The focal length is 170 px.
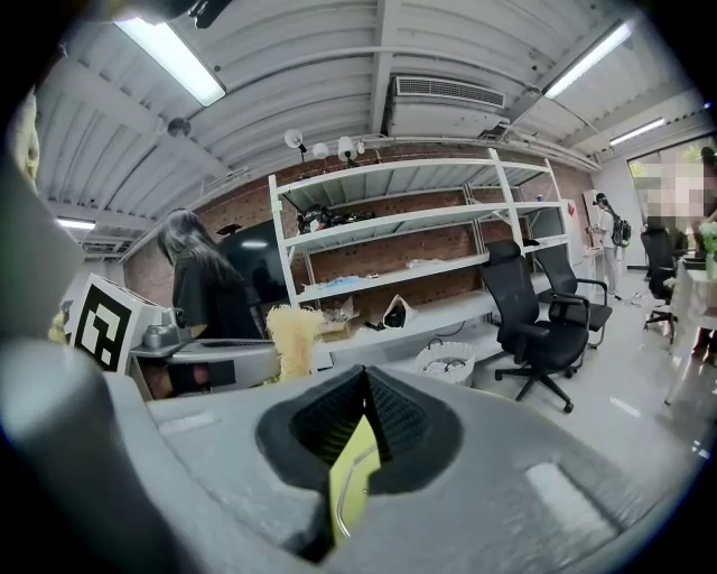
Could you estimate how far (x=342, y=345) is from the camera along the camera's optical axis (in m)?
1.282

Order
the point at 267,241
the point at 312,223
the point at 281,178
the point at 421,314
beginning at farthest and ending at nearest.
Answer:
the point at 281,178 → the point at 421,314 → the point at 267,241 → the point at 312,223

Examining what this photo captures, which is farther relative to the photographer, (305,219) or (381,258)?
(381,258)

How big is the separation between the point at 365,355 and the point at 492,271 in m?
1.485

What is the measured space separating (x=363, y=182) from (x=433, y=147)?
53.70 inches

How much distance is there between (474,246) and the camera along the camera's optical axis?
1902mm

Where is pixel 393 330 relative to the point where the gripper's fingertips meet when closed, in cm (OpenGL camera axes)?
(26.9, -32.8, -120.3)

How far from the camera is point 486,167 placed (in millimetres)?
1267

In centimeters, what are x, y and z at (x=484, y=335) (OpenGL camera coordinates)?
(137.4, -59.4, -159.4)

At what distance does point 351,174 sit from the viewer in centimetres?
115.4

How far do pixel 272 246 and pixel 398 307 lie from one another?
1269 mm

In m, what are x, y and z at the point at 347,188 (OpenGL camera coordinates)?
(-0.123, 0.875, -1.463)

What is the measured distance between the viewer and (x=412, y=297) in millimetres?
1933

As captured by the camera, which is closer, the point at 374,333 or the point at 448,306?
the point at 374,333

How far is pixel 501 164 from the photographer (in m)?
1.161

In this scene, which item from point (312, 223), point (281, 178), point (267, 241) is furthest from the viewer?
point (281, 178)

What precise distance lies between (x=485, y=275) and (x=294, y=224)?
1.958m

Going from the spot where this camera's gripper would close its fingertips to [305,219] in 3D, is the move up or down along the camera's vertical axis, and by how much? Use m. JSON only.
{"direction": "up", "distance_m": 0.565}

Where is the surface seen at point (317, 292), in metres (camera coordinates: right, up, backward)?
(-0.323, -0.071, -1.237)

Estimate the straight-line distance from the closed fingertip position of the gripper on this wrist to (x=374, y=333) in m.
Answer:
1.295

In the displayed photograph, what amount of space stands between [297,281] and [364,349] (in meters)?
1.112

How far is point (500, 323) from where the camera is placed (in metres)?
1.712

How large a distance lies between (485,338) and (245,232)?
2660 mm

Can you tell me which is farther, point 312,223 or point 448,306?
point 448,306

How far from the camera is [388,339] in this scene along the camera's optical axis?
4.173 ft

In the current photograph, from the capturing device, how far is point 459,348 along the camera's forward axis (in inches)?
47.46

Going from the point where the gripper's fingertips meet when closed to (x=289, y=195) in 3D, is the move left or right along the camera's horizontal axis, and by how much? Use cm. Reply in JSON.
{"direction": "left", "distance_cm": 60.9}
